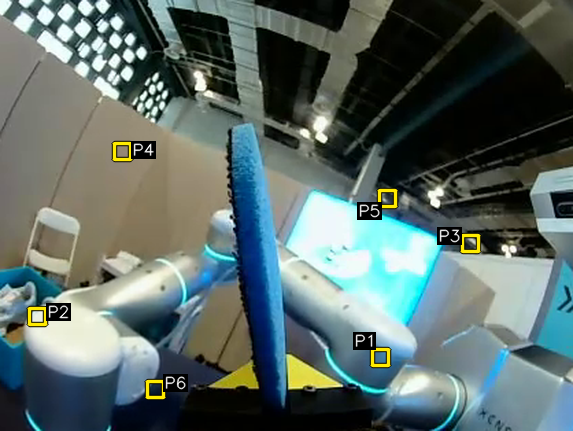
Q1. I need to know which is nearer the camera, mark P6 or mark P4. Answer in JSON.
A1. {"value": "mark P6"}

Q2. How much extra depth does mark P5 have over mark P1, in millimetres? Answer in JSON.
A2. {"value_mm": 7677}

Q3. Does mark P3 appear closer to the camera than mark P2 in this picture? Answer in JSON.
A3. {"value": false}

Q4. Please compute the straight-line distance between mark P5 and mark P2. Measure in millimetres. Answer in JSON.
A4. {"value_mm": 8484}

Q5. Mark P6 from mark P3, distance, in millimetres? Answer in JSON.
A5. {"value_mm": 8937}

